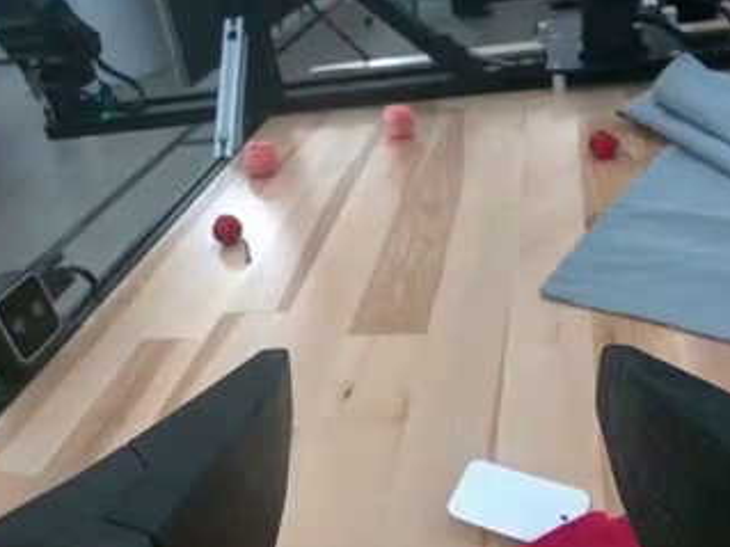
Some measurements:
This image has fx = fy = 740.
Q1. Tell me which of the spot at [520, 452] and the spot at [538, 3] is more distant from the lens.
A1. The spot at [538, 3]

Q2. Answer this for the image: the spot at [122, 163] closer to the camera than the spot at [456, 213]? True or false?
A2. False

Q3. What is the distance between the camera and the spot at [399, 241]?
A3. 19.9 inches

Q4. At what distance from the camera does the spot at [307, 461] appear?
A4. 13.4 inches

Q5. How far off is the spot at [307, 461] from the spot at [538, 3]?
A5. 37.0 inches

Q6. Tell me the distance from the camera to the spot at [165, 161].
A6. 31.9 inches

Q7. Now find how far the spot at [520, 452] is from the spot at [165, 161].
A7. 23.6 inches

